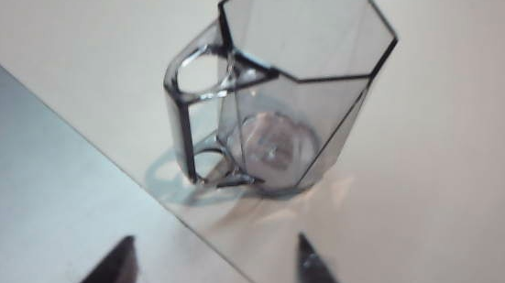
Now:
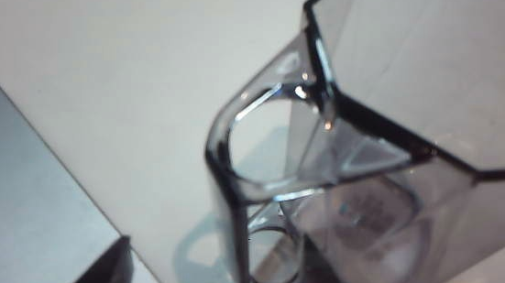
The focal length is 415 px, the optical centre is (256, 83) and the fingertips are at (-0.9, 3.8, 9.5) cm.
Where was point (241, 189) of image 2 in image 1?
[184, 98]
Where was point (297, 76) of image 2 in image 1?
[214, 41]
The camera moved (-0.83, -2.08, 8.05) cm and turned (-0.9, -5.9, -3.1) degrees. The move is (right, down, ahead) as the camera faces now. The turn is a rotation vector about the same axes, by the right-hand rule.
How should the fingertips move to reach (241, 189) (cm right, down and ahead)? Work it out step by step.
Match in image 1: (184, 98)
Lens distortion: small
Corrected for the turn = (184, 98) rotated by (0.9, 5.9, 3.1) degrees = (227, 89)
Disparity in y = 89 − 189 = -100 px
Pixels from centre = 89 − 83 = 6 px
Depth = (focal length × move down − pixels from centre × move ahead) / disparity = (415 × (-2.08) − 6 × 8.05) / (-100) = (-863.2 − 48.3) / (-100) = -911.5 / (-100) = 9.1 cm
Right of the camera = (x − centre x) × depth / focal length = (241 − 256) × 9.1 / 415 = -0.3 cm
Down from the camera = (y − centre y) × depth / focal length = (189 − 83) × 9.1 / 415 = 2.3 cm
Offset = (right, down, depth) − fingertips = (-0.3, 2.3, 9.1) − (-0.9, 3.8, 9.5) = (0.6, -1.5, -0.4) cm
Between the fingers? maybe
